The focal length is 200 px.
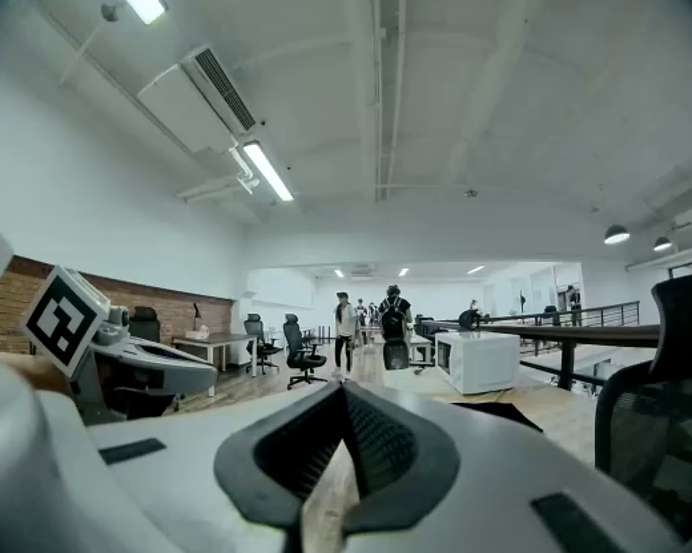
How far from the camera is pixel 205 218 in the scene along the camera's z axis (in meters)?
2.933

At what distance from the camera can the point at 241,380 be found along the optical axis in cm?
281.5

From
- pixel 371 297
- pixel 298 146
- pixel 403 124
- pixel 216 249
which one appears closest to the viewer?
pixel 403 124

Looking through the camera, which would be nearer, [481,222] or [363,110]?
[363,110]

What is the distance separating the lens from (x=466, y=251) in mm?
3290

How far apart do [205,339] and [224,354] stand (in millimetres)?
786

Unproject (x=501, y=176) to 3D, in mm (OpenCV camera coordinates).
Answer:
(2660, -1752, 2762)

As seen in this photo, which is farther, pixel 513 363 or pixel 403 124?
pixel 403 124

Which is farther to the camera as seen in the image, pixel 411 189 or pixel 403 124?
pixel 411 189

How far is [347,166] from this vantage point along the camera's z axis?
288.7 cm

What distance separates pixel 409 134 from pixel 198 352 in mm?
4298

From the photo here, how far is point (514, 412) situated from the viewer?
0.482 meters

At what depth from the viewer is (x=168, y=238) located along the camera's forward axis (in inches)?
88.15

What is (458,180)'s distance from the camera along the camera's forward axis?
303.0 centimetres

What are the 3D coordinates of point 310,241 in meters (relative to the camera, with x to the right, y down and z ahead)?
(-0.667, -0.668, 3.743)

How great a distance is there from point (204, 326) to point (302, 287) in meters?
2.594

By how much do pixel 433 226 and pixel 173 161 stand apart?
4222 millimetres

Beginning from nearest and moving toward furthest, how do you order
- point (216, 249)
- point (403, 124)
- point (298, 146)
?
1. point (403, 124)
2. point (298, 146)
3. point (216, 249)

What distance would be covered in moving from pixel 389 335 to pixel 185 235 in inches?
127.37

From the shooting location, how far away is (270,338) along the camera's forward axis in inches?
162.94

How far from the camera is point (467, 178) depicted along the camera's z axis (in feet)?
9.733

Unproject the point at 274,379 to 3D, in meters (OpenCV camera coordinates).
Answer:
(-1.192, 1.718, 3.026)

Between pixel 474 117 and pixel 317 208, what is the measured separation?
2966mm
